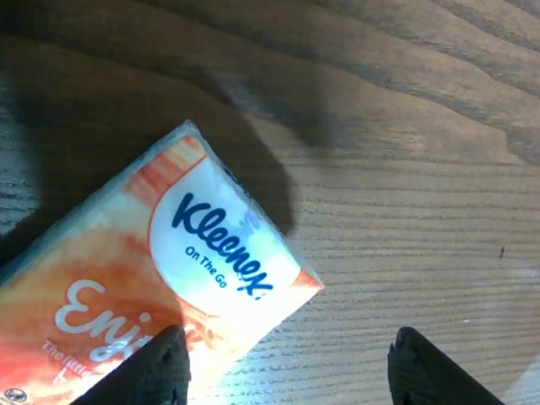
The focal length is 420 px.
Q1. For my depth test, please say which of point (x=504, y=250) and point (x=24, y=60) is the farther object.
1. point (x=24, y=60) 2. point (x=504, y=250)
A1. 2

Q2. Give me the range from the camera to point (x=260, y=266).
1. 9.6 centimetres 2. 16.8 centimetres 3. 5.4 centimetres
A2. 1

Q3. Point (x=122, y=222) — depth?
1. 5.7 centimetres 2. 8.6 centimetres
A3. 2

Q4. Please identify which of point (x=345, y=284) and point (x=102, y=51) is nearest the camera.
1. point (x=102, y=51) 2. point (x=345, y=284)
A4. 1

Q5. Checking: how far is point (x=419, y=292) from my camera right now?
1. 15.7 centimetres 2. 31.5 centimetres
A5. 1

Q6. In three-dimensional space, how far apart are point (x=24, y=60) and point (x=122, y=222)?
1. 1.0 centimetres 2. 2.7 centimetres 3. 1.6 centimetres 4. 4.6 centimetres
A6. 4

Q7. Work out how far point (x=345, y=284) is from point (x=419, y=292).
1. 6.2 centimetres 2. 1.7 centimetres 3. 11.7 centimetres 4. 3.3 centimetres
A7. 4

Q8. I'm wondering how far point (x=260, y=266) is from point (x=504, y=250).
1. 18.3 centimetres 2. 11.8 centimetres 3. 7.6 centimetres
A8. 2

